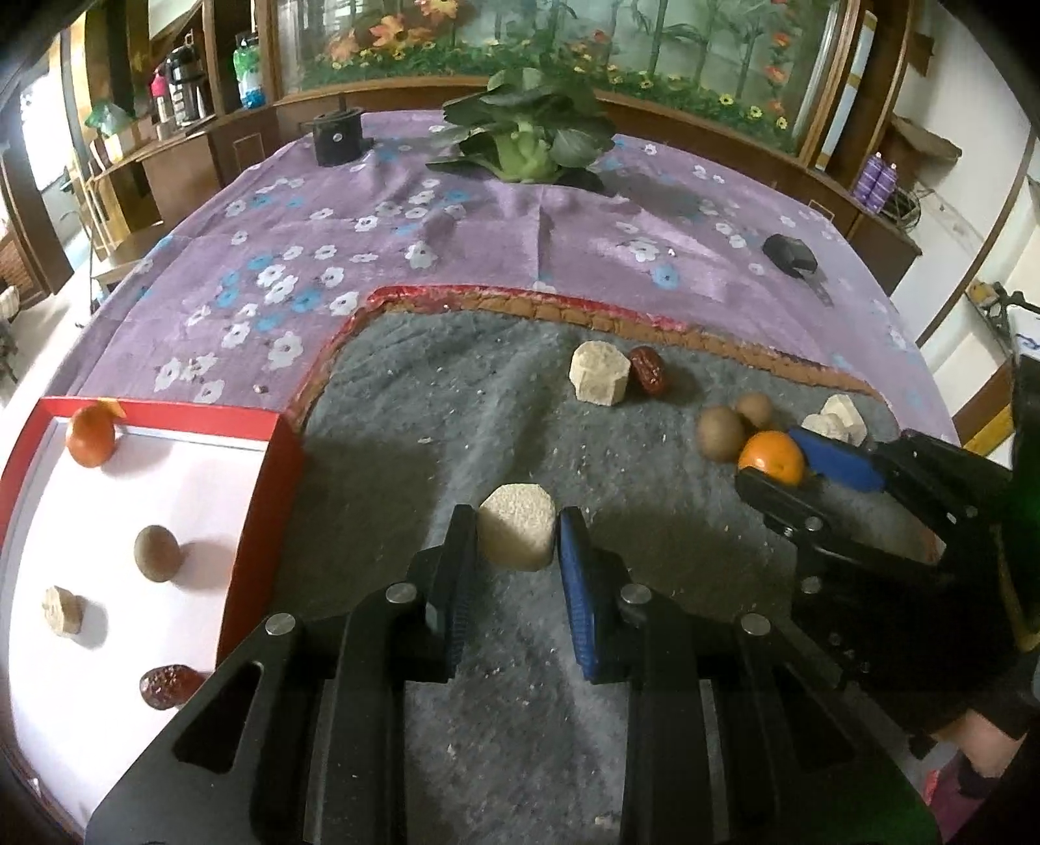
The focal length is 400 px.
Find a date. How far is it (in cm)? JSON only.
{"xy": [648, 364], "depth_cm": 18.4}
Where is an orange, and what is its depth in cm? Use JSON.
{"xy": [771, 453], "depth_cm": 15.4}
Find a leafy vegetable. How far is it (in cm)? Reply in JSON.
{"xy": [536, 127], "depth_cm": 27.9}
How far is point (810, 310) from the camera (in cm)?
28.3
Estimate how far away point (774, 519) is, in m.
0.14
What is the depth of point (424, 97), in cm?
88.3
